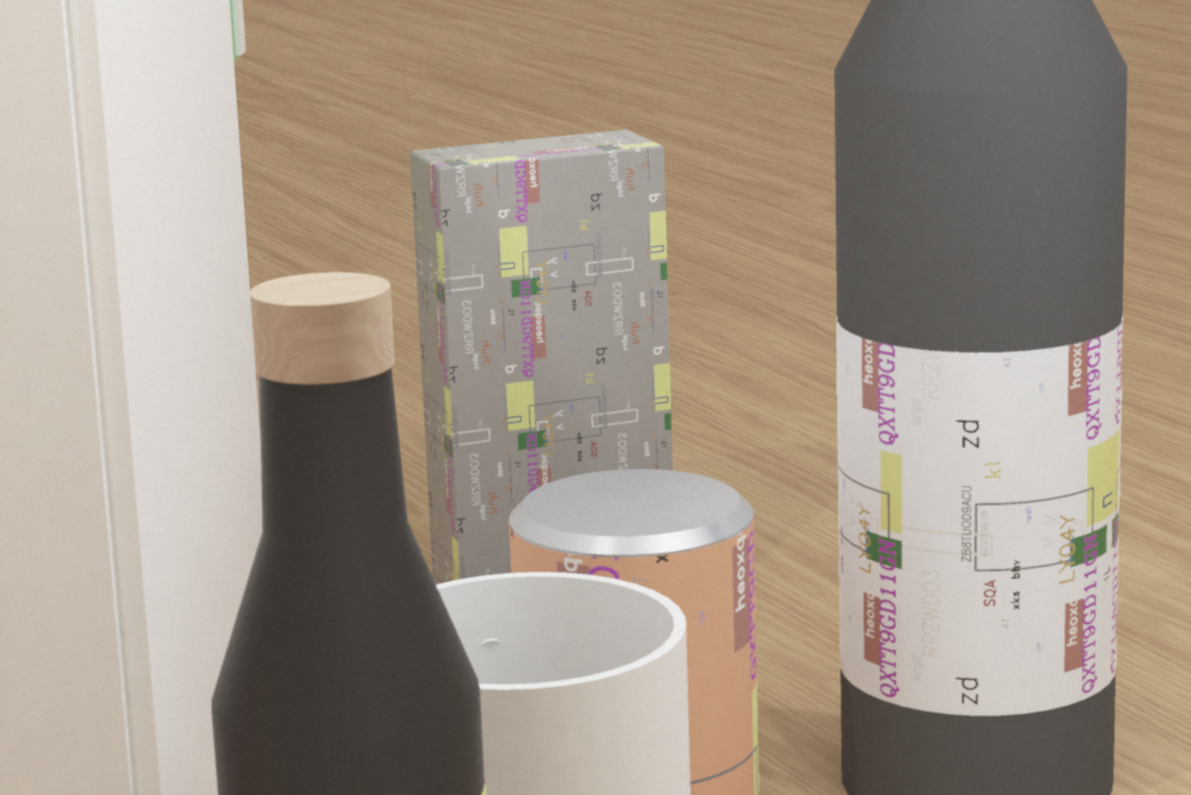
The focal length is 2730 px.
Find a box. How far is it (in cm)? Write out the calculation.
Location: (537, 327)
Opposite edges: (422, 362), (668, 349)
Apparent size = sqrt((668 - 422)**2 + (362 - 349)**2) = 246 px
Real size ~ 9.1 cm
Depth = focal length * real size / apparent size = 2730 * 9.1 / 246 = 101.0 cm
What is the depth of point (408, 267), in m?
1.629
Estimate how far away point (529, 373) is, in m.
0.989
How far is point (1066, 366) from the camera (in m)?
0.811
